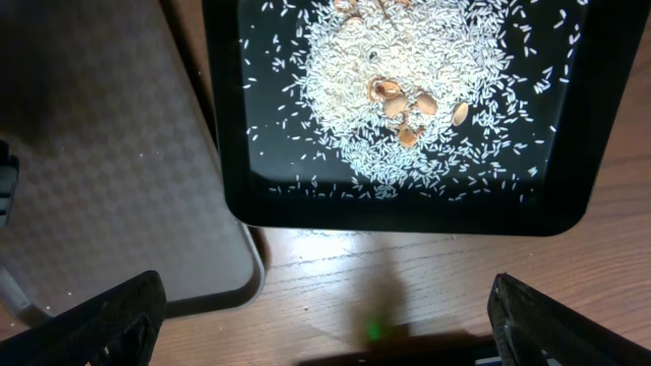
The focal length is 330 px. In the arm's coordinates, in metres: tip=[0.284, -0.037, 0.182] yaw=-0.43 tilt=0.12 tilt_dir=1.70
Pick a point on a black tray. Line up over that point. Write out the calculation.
Black tray: pixel (575, 108)
Spot straight below the gripper: (338, 149)
Error right in the image: about 0.176 m
Error up in the image: about 0.038 m
Image right, in the arm's axes = (cos(yaw), sin(yaw)) = (cos(-0.43), sin(-0.43)) = (0.909, -0.417)
Image up, in the arm's axes = (-sin(yaw), cos(yaw)) = (0.417, 0.909)
Move = error right * image right + error up * image up = 0.176 * (0.909, -0.417) + 0.038 * (0.417, 0.909) = (0.176, -0.039) m
Goal = tip + move = (0.284, -0.037) + (0.176, -0.039) = (0.460, -0.076) m
Distance to move = sqrt(0.176^2 + (-0.039)^2) = 0.180 m
Lined up already (within 0.02 m)? 0.180 >= 0.02, so no
